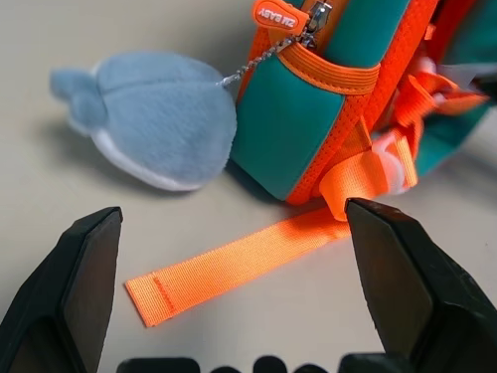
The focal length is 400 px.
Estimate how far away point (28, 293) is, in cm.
8.2
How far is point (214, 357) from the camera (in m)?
0.197
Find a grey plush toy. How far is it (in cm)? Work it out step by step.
Pixel: (156, 110)
Opposite edges: (70, 121), (235, 121)
Size in pixels = 235 - 70 = 165 px
True size ≈ 9.3 cm
Depth = focal length · true size / size in pixels = 400 · 9.3 / 165 = 22.5 cm
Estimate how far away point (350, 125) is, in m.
0.208
